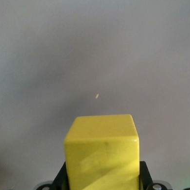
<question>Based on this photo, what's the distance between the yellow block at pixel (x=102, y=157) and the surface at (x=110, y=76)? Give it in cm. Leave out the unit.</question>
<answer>23.6</answer>
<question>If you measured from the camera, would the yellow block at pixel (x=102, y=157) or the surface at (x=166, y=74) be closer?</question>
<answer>yellow block at pixel (x=102, y=157)</answer>
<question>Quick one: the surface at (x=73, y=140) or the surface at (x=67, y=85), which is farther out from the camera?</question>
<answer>surface at (x=67, y=85)</answer>
